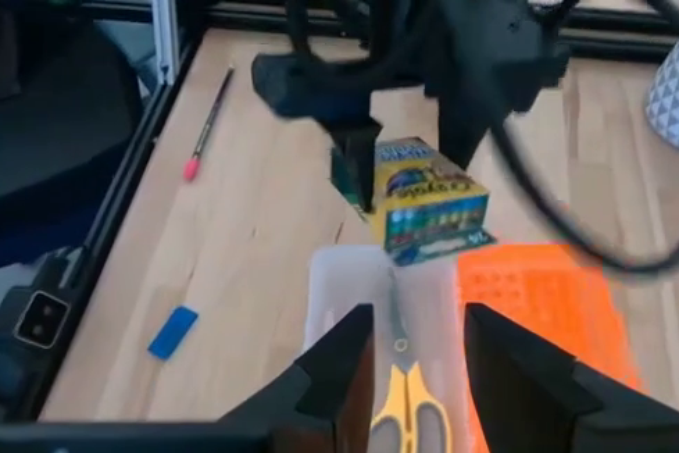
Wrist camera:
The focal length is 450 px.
> In the picture from the camera on the wrist, what's the up/down difference between the scissors located at (406,409) and the gripper's direction line?
Down: 8.0 in
> What's the z-distance of the scissors located at (406,409) from the camera?
14.9 in
